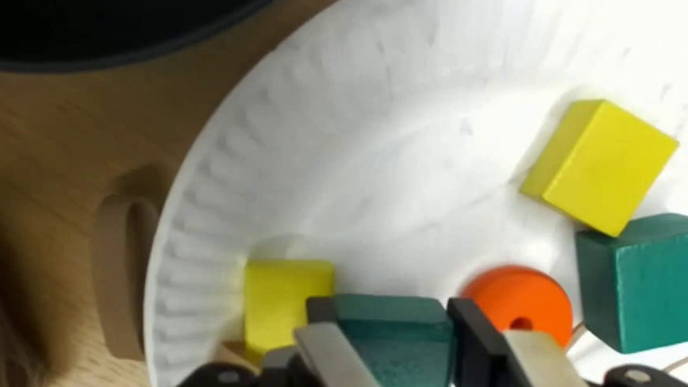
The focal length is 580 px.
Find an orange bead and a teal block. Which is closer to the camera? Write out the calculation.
Orange bead: at (514, 293), depth ≈ 18.1 cm
Teal block: at (399, 378), depth ≈ 15.5 cm
Comparison: 15.5 < 18.1
Answer: teal block
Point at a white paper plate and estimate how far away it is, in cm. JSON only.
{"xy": [380, 170], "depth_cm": 18.1}
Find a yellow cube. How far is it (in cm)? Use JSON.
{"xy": [284, 297], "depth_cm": 17.7}
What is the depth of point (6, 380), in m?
0.178
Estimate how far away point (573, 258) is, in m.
0.190
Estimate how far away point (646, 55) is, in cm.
16.5
